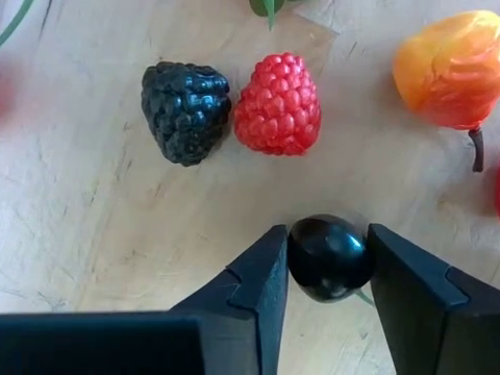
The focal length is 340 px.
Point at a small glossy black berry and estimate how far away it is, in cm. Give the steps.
Pixel: (327, 256)
Edge pixels: (315, 215), (343, 298)
Size in the image = sqrt((343 - 315)^2 + (298 - 215)^2) = 88 px
True size: about 2.4 cm
Depth = focal length * true size / size in the image = 340 * 2.4 / 88 = 9.3 cm
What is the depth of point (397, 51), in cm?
9.2
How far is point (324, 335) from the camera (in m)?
0.117
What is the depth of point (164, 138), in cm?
8.8
